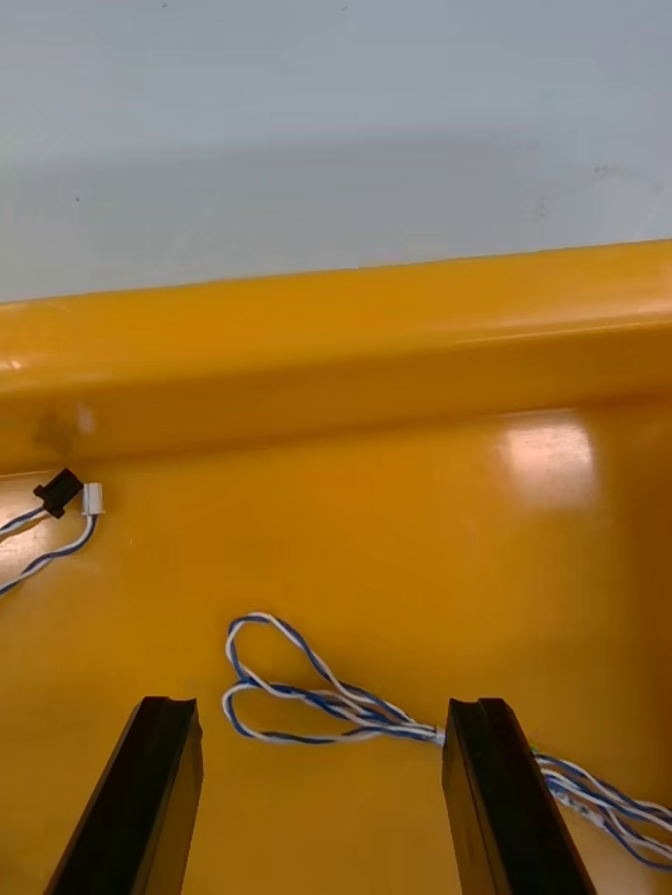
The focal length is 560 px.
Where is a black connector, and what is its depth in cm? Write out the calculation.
Position in the image: (58, 494)
Opposite edges: (43, 508), (75, 476)
Apparent span = sqrt((75 - 43)^2 + (508 - 476)^2) = 45 px
Physical span: about 1.1 cm
Depth = focal length * physical span / apparent span = 560 * 1.1 / 45 = 13.7 cm
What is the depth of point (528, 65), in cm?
17.1
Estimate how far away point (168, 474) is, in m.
0.148
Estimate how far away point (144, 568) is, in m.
0.145
